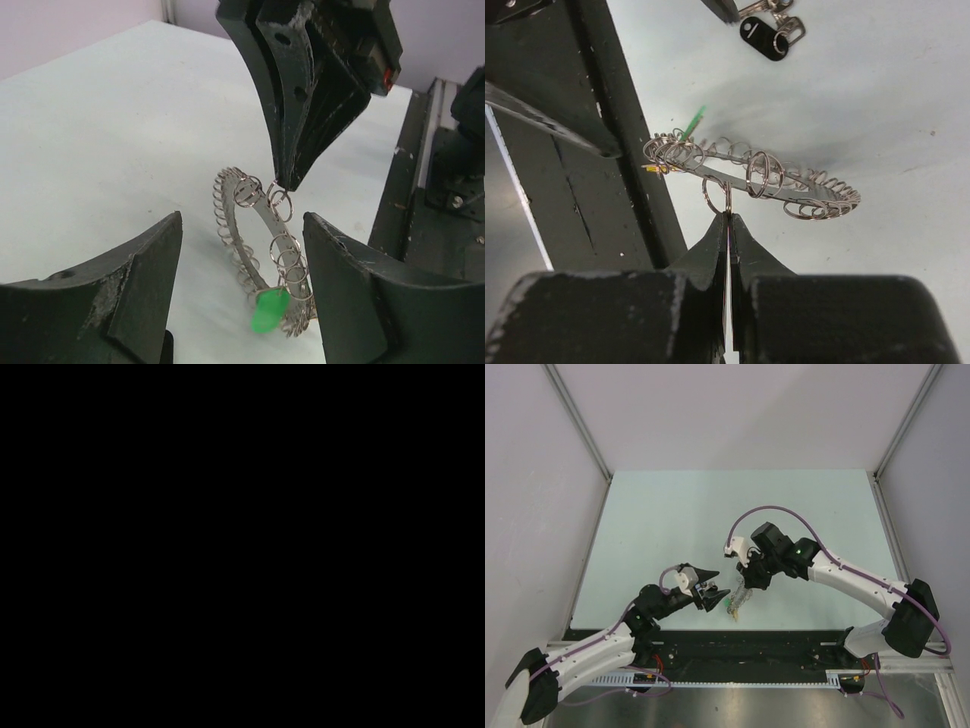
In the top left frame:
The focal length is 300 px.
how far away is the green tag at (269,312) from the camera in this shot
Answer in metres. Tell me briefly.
The green tag at (269,312) is at a depth of 0.22 m.
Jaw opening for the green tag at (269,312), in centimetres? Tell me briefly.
The green tag at (269,312) has a width of 2 cm.
